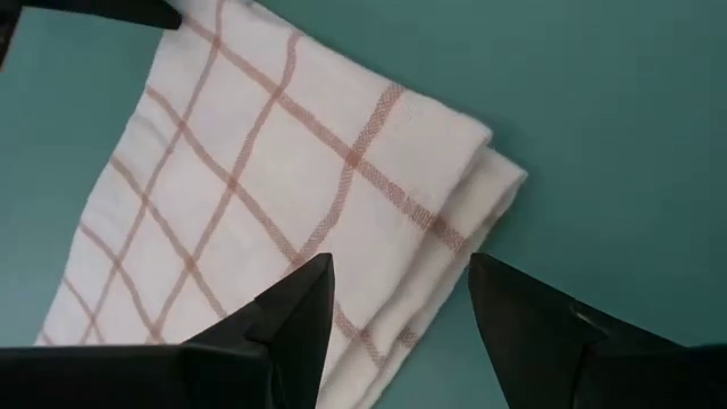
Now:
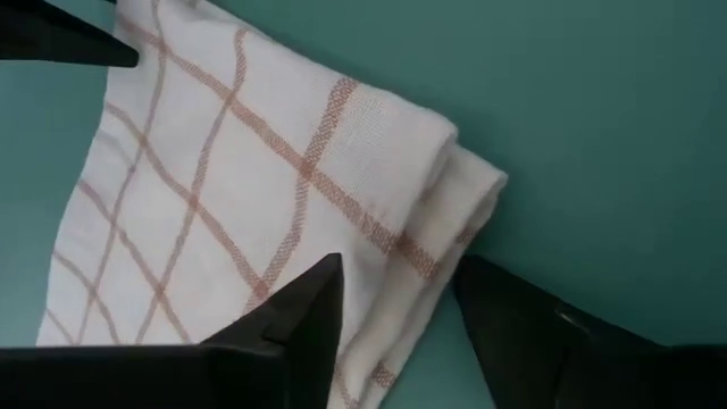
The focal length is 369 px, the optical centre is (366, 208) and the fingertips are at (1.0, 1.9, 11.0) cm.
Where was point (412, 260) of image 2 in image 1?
[444, 238]
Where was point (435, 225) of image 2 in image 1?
[465, 210]
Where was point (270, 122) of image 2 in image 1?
[319, 116]
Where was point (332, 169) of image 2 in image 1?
[378, 160]
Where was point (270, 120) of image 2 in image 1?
[319, 115]
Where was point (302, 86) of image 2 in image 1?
[353, 88]
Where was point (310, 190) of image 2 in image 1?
[355, 176]
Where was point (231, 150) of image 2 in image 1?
[277, 138]
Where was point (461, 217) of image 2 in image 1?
[487, 204]
